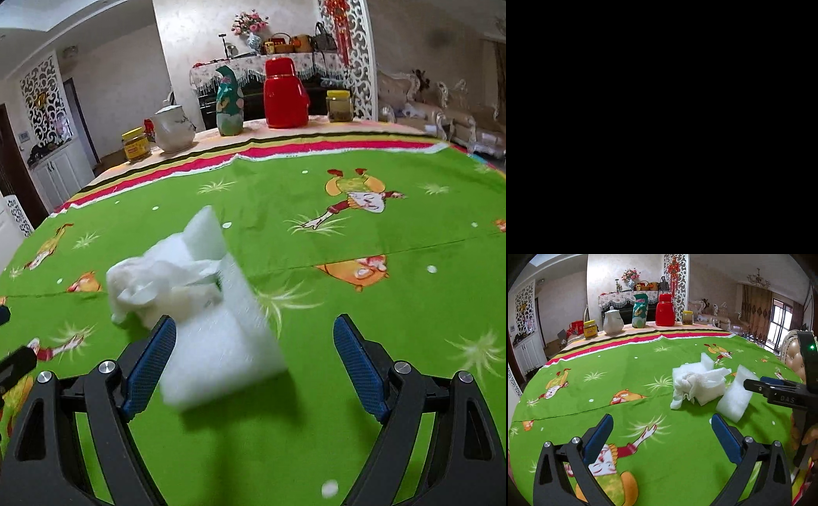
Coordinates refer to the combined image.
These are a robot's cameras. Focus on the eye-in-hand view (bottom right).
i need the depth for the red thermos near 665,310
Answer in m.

About 0.691 m from the camera.

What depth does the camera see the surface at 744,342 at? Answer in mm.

About 548 mm.

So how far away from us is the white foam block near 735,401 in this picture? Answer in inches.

Looks like 7.3 in.

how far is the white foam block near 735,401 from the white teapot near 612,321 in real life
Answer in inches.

It's about 25.9 in.

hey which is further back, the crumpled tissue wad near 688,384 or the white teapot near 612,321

The white teapot is the more distant one.

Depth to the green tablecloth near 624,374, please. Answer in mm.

The green tablecloth near 624,374 sits about 295 mm away.

